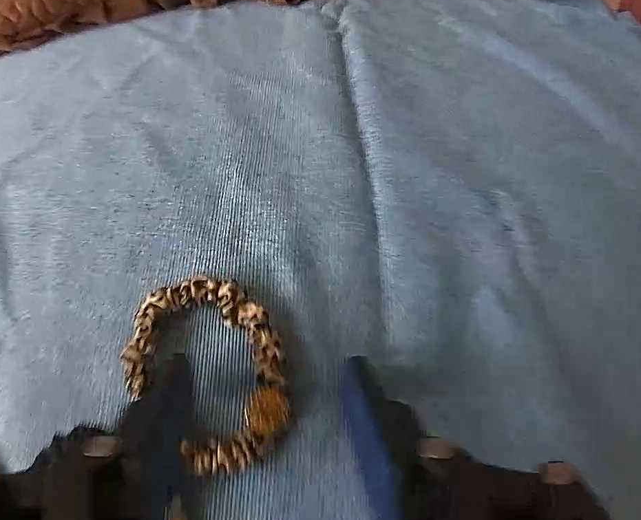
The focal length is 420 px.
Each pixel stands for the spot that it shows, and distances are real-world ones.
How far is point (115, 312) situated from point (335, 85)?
0.14m

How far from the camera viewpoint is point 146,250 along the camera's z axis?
0.488ft

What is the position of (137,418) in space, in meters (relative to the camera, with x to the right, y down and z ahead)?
(-0.041, 0.037, 0.085)

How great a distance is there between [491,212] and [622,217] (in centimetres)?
7.3

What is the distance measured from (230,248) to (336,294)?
41mm

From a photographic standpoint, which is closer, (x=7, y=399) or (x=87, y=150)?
(x=7, y=399)

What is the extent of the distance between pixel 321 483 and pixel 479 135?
6.25 inches

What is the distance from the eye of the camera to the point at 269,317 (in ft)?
0.45

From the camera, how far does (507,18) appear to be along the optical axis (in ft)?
0.80

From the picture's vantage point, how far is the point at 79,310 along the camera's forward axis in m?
0.14

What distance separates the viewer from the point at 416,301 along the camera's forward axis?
0.14 meters

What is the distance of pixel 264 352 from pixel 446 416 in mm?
61

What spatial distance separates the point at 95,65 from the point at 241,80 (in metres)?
0.10

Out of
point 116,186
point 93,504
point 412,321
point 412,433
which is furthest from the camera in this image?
point 116,186

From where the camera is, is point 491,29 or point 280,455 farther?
point 491,29

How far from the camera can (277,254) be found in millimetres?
149

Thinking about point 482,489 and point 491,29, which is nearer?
point 482,489

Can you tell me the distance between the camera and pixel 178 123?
0.18 meters

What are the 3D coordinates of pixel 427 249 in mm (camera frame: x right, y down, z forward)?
(39, -4, 151)

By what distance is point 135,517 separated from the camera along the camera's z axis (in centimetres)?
5.9

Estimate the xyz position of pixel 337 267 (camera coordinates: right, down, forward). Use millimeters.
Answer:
(6, 3, 147)

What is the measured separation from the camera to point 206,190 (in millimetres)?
163

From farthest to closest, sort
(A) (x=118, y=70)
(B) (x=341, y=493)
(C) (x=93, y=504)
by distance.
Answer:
(A) (x=118, y=70)
(B) (x=341, y=493)
(C) (x=93, y=504)
